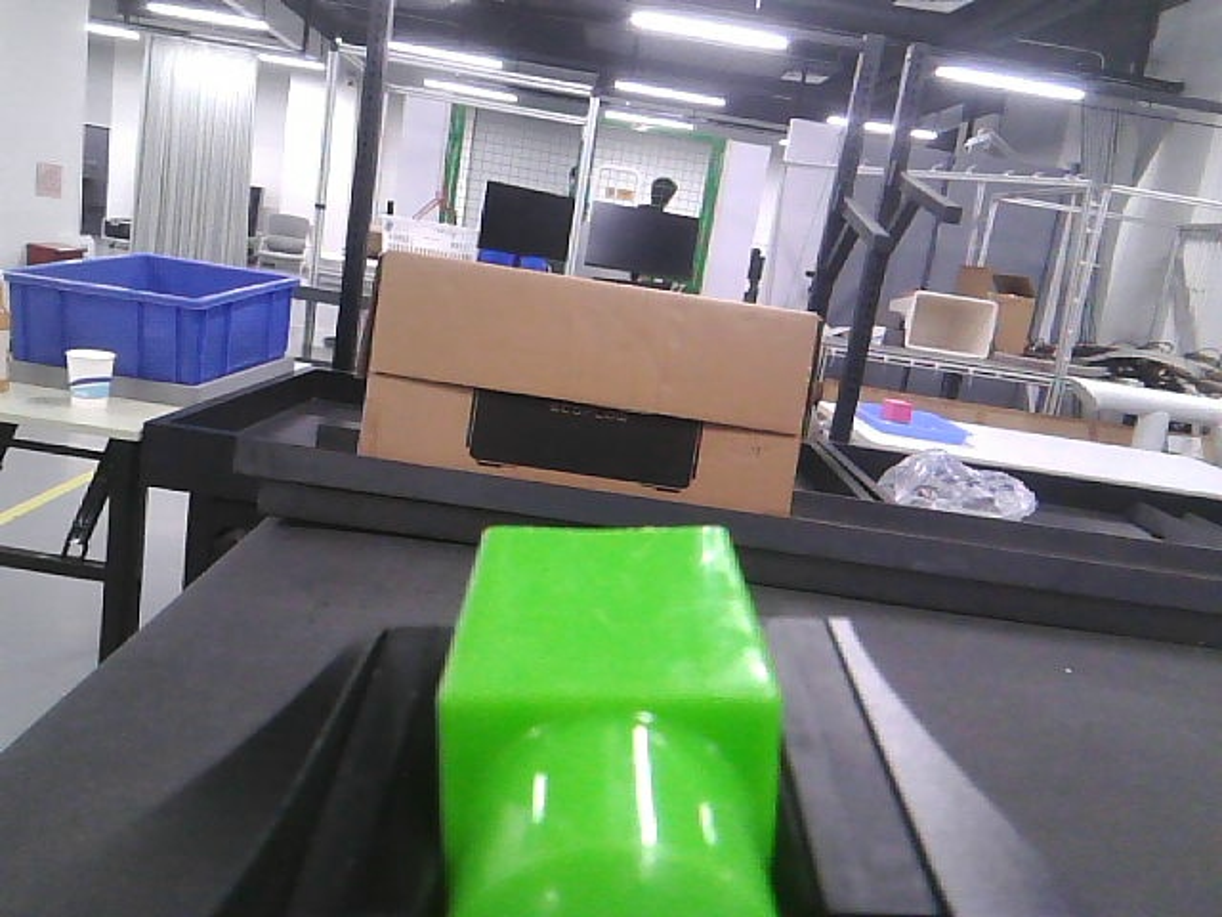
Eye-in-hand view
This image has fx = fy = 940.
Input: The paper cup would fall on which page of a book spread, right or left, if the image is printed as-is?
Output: left
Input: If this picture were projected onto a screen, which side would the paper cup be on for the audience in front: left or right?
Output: left
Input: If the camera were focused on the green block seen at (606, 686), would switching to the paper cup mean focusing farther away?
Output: yes
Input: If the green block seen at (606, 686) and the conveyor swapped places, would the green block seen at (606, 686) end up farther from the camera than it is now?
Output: yes
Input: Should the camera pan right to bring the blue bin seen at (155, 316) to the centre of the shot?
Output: no
